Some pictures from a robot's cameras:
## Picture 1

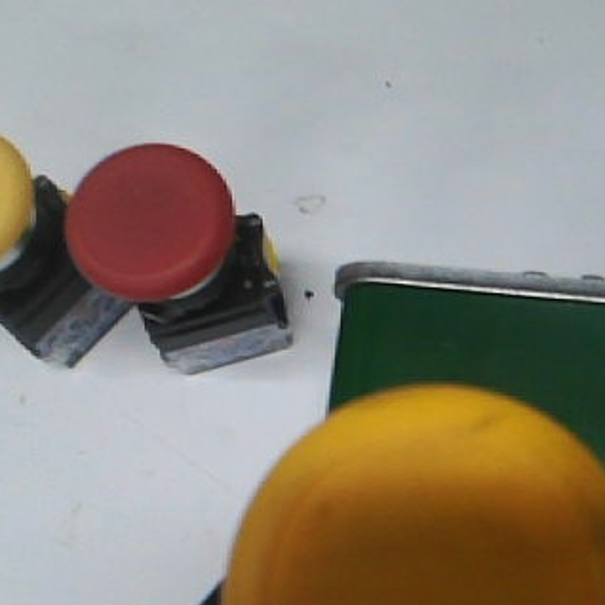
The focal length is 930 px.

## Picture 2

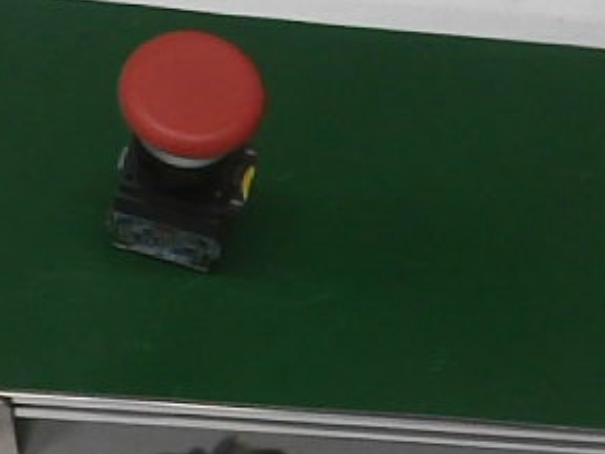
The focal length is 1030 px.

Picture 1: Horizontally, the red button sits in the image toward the left.
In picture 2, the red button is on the left.
